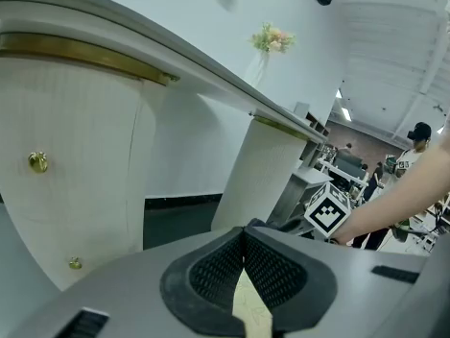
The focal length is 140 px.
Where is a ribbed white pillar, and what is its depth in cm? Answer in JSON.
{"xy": [269, 154], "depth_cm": 57.9}
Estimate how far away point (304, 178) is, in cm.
122.3
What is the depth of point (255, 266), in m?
0.083
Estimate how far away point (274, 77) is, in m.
0.941
